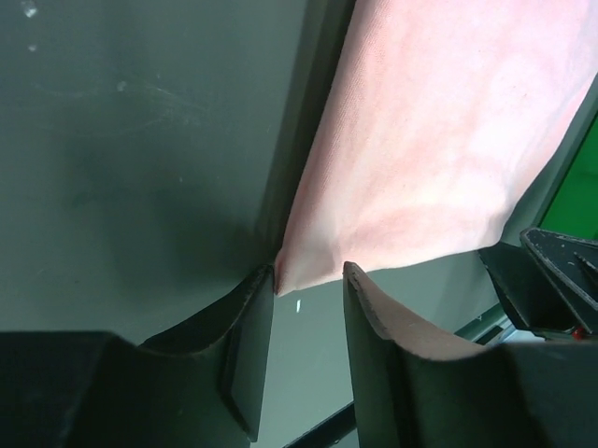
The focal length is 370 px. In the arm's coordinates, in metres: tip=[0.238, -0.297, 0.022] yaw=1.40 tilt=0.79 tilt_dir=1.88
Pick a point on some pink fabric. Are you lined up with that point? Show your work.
Pink fabric: at (455, 98)
Spot straight below the gripper: (299, 266)
Error right in the image ≈ 0.098 m
Error up in the image ≈ 0.054 m
Image right, in the arm's axes = (cos(yaw), sin(yaw)) = (cos(1.40), sin(1.40)) = (0.170, 0.985)
Image up, in the arm's axes = (-sin(yaw), cos(yaw)) = (-0.985, 0.170)
Move = error right × image right + error up × image up = 0.098 × (0.170, 0.985) + 0.054 × (-0.985, 0.170) = (-0.037, 0.106) m
New position = tip + move = (0.238, -0.297) + (-0.037, 0.106) = (0.201, -0.191) m
Distance to move = √((-0.037)² + 0.106²) = 0.112 m
Lined up (within 0.02 m)? 0.112 ≥ 0.02, so no
